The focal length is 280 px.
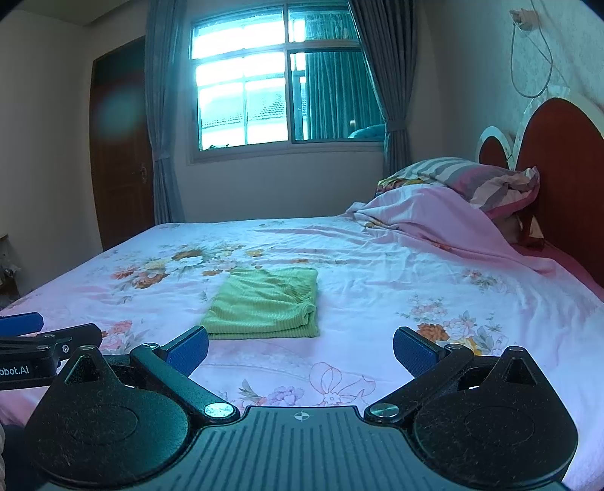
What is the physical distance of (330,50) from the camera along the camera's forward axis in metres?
1.87

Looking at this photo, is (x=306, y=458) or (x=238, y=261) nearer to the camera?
(x=306, y=458)

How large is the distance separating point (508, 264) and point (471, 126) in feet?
3.89

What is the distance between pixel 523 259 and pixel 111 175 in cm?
305.1

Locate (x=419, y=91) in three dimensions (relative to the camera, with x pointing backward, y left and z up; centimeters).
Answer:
(-175.9, -93.2, 131.9)

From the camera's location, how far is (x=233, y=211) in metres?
2.20

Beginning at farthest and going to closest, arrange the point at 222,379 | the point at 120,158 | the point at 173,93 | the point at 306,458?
the point at 120,158, the point at 173,93, the point at 222,379, the point at 306,458

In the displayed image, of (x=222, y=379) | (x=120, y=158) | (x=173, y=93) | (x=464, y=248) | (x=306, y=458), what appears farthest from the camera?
(x=120, y=158)

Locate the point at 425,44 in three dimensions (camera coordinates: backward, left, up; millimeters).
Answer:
(-1609, -1026, 1763)

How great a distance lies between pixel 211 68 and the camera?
197.2 cm

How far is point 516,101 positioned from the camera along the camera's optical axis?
2.760 feet

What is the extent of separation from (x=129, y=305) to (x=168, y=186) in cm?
175.7

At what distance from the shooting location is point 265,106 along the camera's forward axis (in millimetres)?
2072

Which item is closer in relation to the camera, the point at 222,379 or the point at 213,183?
the point at 222,379

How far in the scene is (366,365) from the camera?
390 mm

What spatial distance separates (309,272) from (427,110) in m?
1.92

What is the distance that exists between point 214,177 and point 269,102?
0.78 meters

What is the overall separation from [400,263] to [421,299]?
195 millimetres

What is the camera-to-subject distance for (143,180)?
2176 millimetres

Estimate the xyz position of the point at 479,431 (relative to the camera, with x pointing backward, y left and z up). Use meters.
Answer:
(-0.042, -0.038, -0.036)

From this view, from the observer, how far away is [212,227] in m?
1.41

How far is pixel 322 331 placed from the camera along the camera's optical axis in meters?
0.48

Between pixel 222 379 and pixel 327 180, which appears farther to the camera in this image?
pixel 327 180
